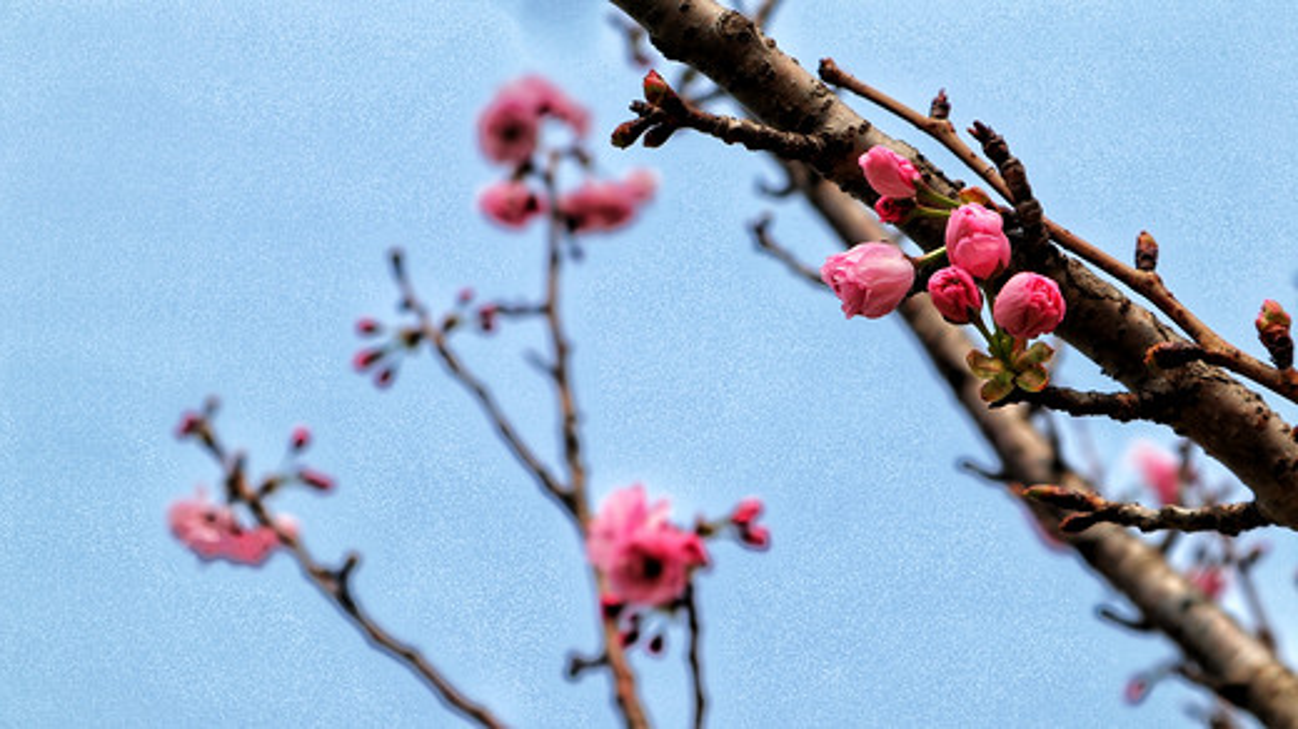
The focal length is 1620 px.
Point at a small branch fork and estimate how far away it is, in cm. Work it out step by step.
Pixel: (1146, 515)
Endpoints: (1024, 495), (1274, 523)
Apparent size = √((1274 − 1024)² + (523 − 495)²) = 252 px
True size ≈ 7.5 cm
Depth = focal length × true size / apparent size = 1620 × 7.5 / 252 = 48.2 cm
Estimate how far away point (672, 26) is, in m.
0.511
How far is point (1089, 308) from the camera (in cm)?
48.7
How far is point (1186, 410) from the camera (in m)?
0.479
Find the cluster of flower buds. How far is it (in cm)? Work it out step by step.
Pixel: (957, 280)
Endpoints: (859, 163), (1047, 360)
Apparent size = √((1047 − 859)² + (360 − 163)²) = 272 px
True size ≈ 8.0 cm
Depth = focal length × true size / apparent size = 1620 × 8.0 / 272 = 47.6 cm
